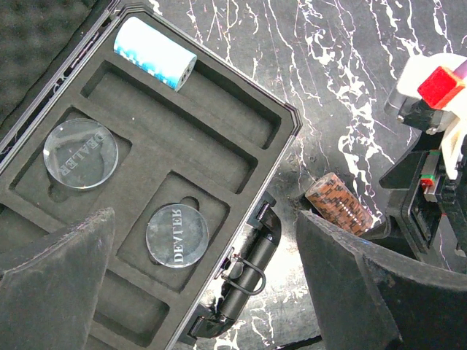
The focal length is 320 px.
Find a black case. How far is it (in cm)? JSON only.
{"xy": [204, 136], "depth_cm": 31.6}
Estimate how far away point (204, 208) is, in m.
0.30
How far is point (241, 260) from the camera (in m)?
0.31
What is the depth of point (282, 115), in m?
0.32
